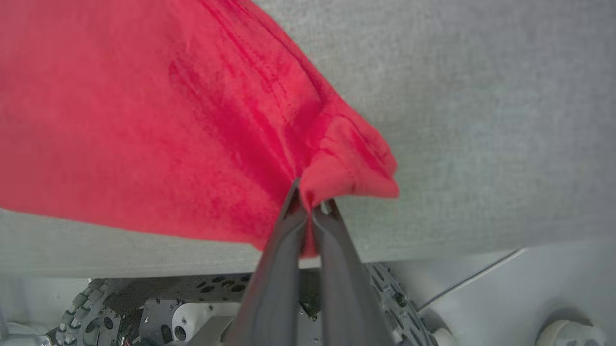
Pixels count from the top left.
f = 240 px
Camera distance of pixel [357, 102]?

Maybe 112 millimeters.

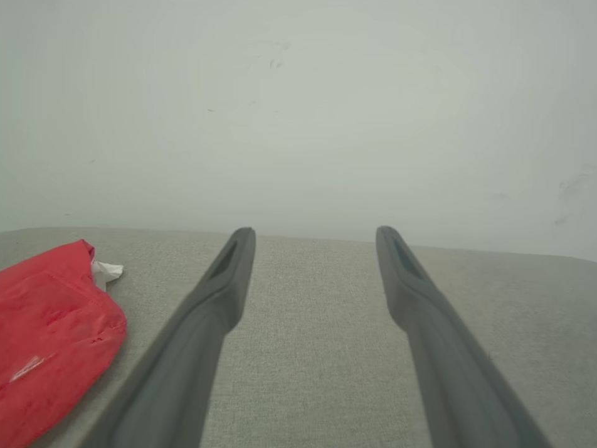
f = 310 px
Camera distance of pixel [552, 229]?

Maybe 711 millimeters.

